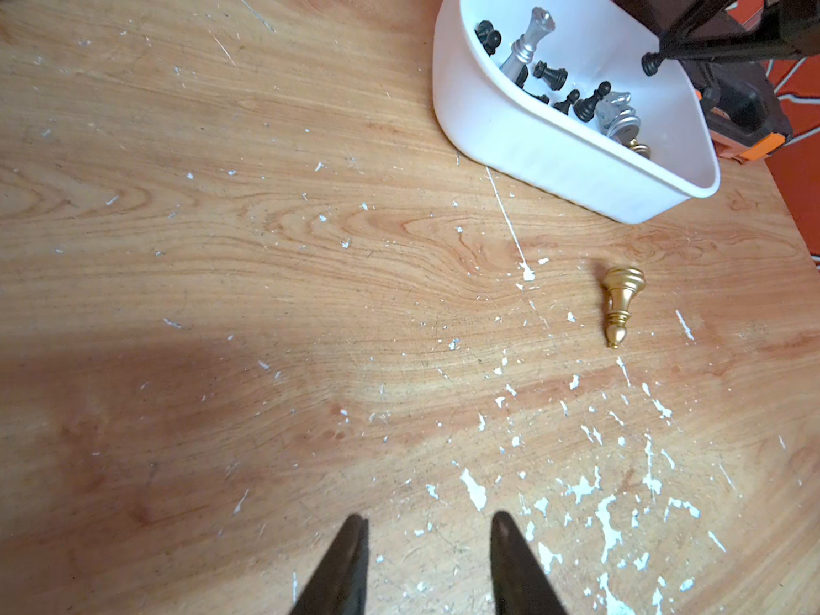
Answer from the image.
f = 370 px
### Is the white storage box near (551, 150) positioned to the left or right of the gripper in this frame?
right

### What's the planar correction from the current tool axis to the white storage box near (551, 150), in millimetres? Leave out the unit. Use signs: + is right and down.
83, -71

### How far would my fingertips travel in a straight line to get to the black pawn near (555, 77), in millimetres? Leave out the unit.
370

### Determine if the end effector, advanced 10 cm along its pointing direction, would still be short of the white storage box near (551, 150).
Yes.

